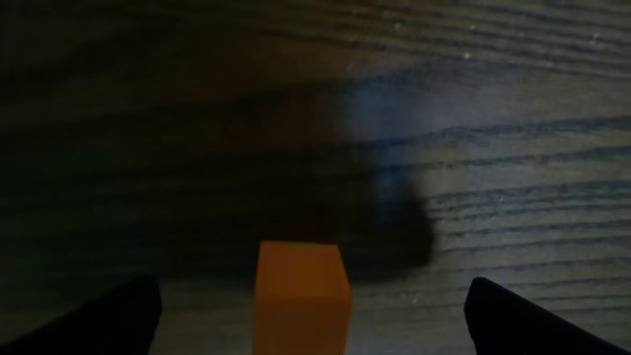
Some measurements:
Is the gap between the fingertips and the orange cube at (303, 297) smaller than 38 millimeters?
yes
